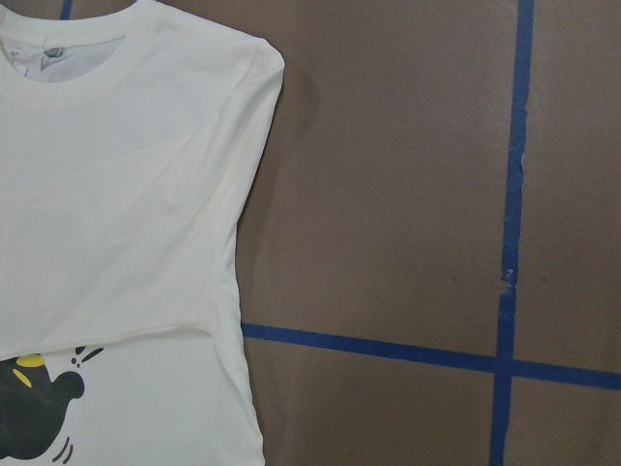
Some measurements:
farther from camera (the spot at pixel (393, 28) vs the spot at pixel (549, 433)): The spot at pixel (393, 28).
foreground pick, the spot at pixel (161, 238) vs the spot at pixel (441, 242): The spot at pixel (441, 242).
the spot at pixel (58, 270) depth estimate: 375 mm.
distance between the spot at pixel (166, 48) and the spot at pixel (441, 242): 281 mm.
